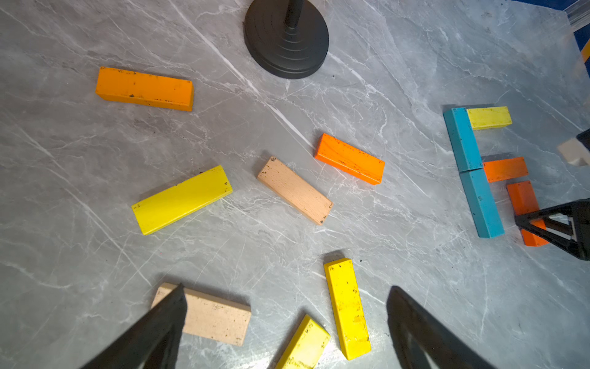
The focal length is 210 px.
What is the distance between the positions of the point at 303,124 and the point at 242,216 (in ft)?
0.43

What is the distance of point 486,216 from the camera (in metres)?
0.29

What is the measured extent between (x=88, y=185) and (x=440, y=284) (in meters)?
0.42

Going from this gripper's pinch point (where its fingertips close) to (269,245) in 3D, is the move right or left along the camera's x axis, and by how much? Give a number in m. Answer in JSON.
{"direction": "left", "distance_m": 0.021}

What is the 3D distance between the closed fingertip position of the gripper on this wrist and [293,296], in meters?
0.15

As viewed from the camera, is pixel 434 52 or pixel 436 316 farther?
pixel 434 52

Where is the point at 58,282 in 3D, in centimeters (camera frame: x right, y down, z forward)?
(-20.4, 8.4, 18.3)

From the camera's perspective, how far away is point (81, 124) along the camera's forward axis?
0.684 feet

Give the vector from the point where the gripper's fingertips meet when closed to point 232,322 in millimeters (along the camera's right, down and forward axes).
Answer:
(-53, 74, 100)

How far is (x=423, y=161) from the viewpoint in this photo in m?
0.30

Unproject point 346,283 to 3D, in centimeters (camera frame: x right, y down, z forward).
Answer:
(6.4, 10.5, 22.7)

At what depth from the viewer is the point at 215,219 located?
0.22 m

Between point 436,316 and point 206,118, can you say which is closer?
point 206,118

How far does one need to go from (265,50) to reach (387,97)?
0.18 m

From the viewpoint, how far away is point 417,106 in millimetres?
315

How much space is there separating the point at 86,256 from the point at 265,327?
0.18m

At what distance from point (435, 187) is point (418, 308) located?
27.3 cm

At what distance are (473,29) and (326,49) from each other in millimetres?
318

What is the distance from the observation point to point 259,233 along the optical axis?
229mm

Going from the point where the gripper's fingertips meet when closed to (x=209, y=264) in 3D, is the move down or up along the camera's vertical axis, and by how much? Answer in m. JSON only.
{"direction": "down", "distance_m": 0.030}

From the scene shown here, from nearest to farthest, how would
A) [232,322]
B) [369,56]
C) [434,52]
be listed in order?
1. [232,322]
2. [369,56]
3. [434,52]

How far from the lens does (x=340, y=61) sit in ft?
0.97

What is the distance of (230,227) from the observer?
0.22 m

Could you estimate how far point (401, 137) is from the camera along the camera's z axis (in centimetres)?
29.7

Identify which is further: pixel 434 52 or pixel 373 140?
pixel 434 52

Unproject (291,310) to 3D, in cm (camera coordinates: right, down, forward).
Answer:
(0.3, 13.1, 22.3)

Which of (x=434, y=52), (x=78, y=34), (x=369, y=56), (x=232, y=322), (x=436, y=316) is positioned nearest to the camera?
(x=232, y=322)
